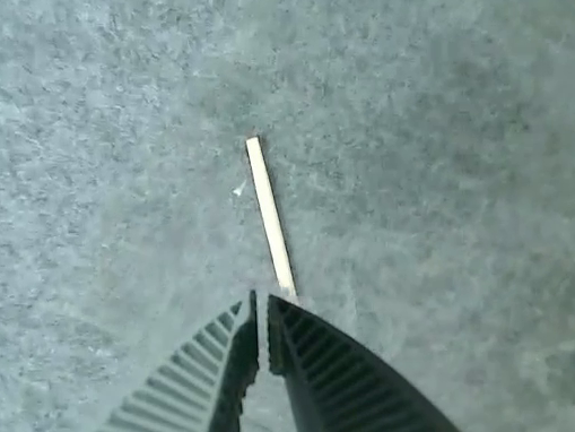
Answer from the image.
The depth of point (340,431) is 0.082 m.
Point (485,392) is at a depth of 0.218 m.
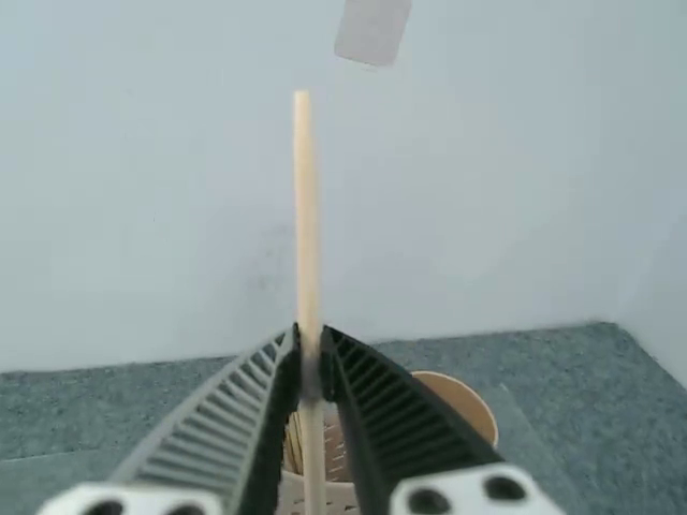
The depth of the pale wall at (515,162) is 0.554 m.
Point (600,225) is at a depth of 0.657 m.
